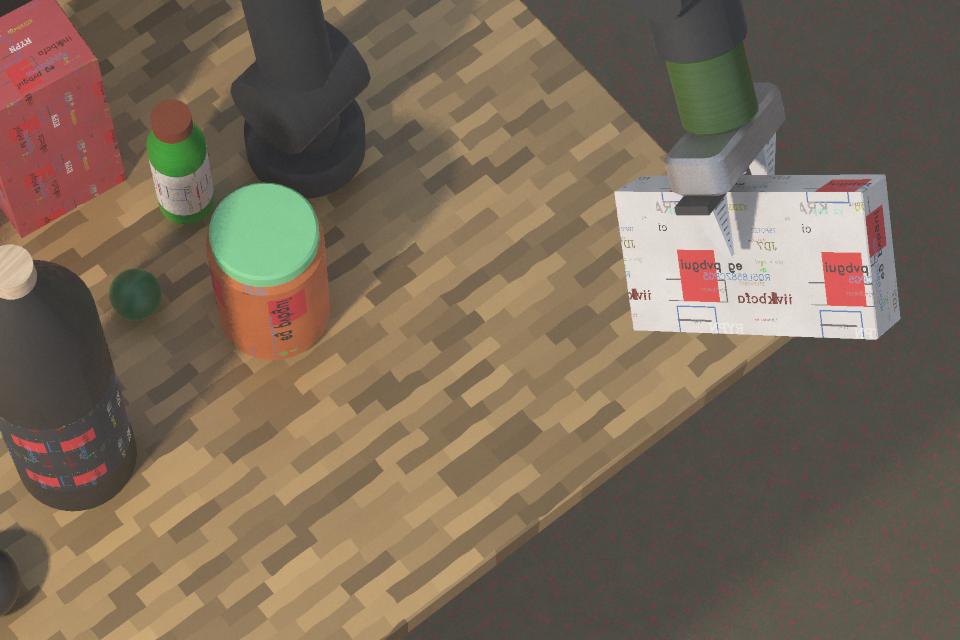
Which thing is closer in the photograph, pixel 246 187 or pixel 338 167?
pixel 246 187

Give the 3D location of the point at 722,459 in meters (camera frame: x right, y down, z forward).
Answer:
(0.267, 0.154, 2.500)

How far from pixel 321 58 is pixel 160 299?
0.22 m

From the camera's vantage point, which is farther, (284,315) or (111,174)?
(111,174)

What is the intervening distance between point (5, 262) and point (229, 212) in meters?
0.25

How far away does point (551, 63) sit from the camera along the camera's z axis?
1.82 metres

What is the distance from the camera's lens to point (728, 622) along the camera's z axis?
95.31 inches

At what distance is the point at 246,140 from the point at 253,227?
0.17 m

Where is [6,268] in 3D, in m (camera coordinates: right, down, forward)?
(-0.290, -0.032, 1.388)

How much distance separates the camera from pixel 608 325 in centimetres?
172.6

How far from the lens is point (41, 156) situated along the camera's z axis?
1667 millimetres

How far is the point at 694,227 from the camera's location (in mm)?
1382

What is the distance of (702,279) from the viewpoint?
54.79 inches

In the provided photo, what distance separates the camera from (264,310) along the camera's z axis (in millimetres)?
1623

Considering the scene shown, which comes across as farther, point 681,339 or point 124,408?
point 681,339

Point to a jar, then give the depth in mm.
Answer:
(269, 271), 1587 mm

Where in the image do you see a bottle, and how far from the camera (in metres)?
[179,163], 1.671 metres

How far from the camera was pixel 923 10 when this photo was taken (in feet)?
9.05

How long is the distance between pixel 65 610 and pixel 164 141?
13.60 inches
